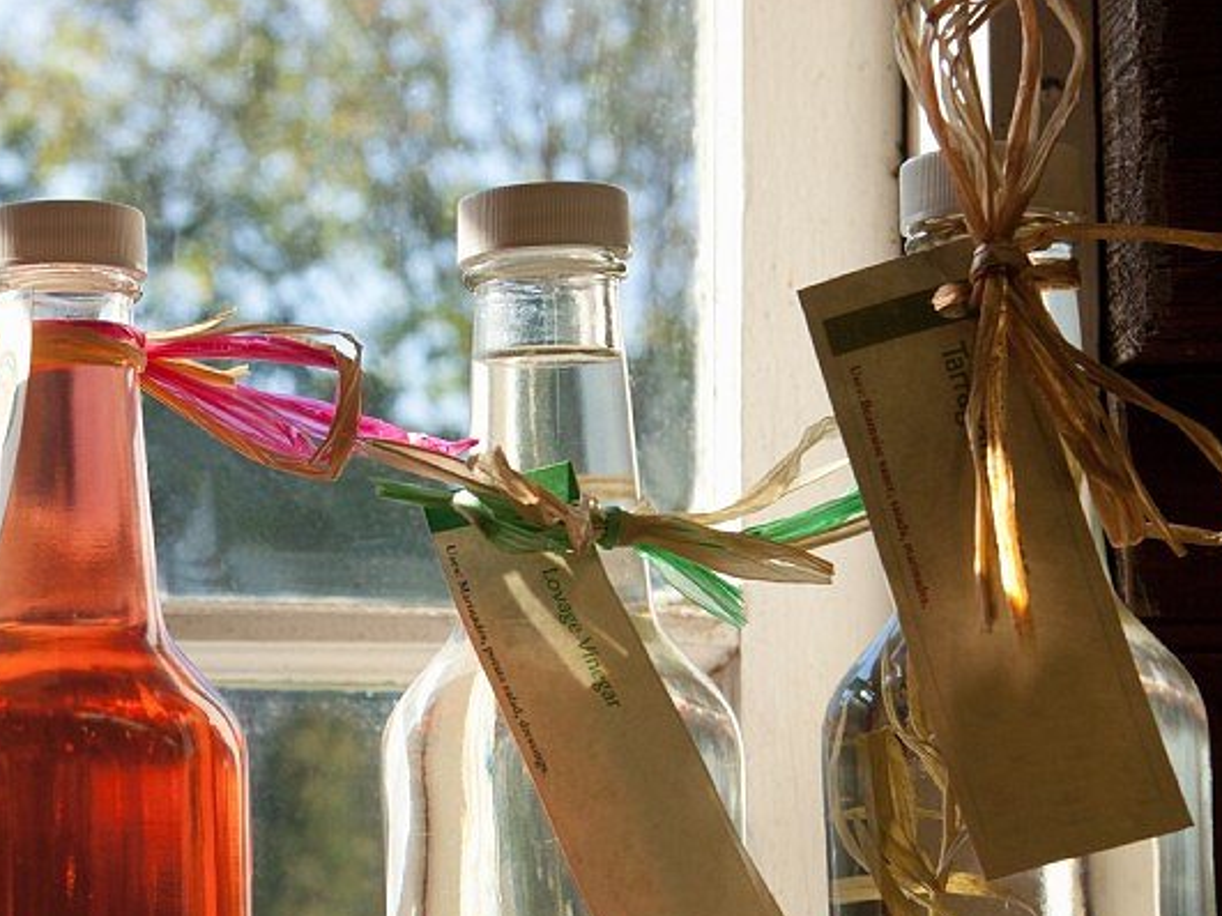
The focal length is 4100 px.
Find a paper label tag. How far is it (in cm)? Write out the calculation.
Pixel: (972, 670)
Edge pixels: (866, 270), (1098, 848)
Size in pixels = √((1098 - 866)² + (848 - 270)²) = 623 px
Actual size ≈ 10.7 cm
Distance from the camera = focal length · actual size / size in pixels = 4100 · 10.7 / 623 = 70.4 cm
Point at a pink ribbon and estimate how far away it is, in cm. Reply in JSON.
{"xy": [222, 385], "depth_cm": 77.2}
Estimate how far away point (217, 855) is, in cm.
72.9
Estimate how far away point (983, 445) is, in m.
0.71
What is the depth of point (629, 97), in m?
0.91
